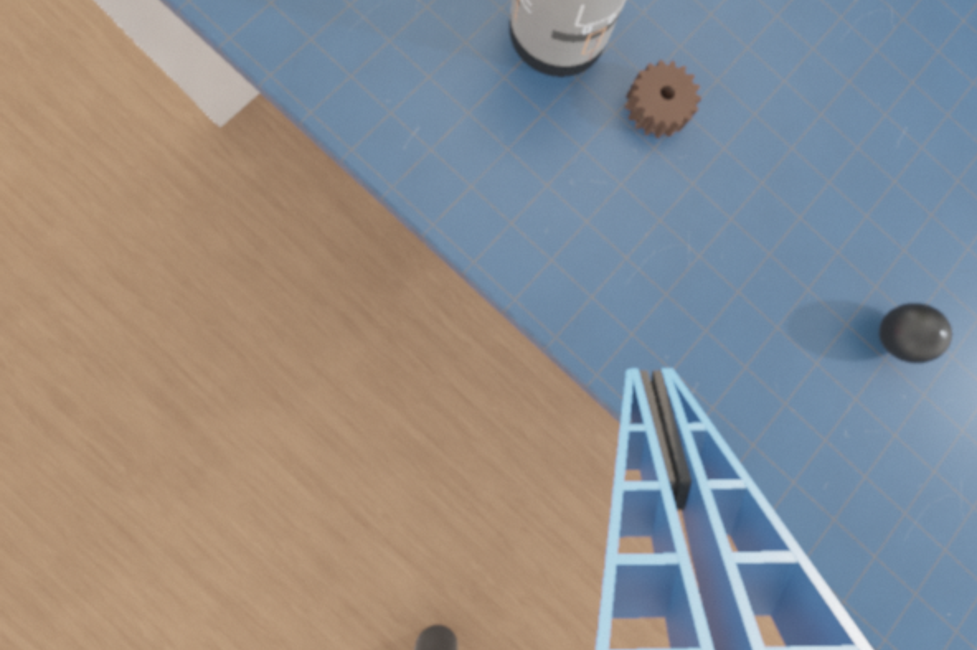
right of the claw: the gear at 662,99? Yes
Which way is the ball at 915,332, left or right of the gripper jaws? Right
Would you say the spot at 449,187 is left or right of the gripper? Left
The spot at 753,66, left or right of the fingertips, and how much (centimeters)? 13.5 cm right
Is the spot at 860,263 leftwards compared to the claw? No
